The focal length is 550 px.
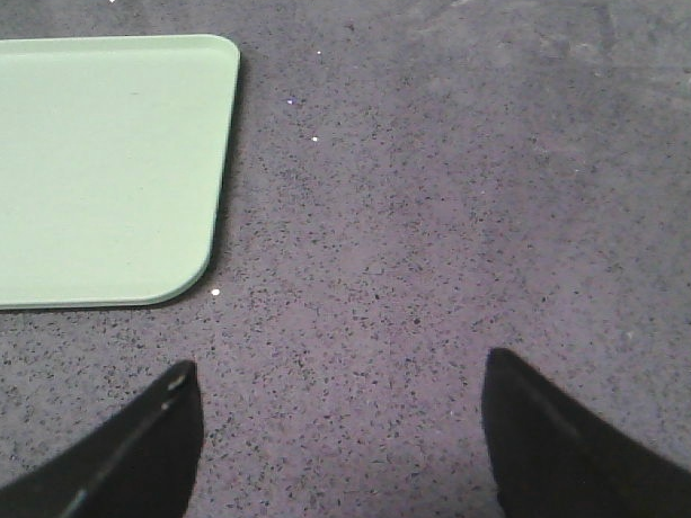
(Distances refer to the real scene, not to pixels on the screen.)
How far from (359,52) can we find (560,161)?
194 mm

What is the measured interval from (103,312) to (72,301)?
0.057 ft

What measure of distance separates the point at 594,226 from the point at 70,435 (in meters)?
0.318

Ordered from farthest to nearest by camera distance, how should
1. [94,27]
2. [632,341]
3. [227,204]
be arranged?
1. [94,27]
2. [227,204]
3. [632,341]

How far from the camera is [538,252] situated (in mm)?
338

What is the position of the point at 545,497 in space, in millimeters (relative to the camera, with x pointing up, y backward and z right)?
(-37, -88, 31)

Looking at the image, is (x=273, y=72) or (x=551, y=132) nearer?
(x=551, y=132)

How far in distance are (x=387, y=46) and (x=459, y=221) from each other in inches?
7.92

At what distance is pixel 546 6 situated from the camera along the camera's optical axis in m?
0.505

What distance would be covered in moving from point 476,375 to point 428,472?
0.056 meters

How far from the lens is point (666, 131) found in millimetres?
400

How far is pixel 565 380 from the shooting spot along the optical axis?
0.289 metres

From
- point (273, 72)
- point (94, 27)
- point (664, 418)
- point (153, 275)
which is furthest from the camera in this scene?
point (94, 27)

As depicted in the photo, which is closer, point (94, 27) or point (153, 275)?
point (153, 275)

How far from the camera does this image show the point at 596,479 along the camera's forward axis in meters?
0.071

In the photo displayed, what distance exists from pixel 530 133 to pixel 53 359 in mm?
341

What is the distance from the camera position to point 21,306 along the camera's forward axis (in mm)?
310

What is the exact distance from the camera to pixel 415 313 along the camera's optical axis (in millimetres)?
314

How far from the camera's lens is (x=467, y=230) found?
0.350 metres

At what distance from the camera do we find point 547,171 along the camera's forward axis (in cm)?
37.9

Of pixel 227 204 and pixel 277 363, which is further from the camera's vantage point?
pixel 227 204

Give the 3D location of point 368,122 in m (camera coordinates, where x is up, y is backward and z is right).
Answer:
(0.103, -0.415, 0.017)

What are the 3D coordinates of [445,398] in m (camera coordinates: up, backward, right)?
(-0.070, -0.285, 0.051)
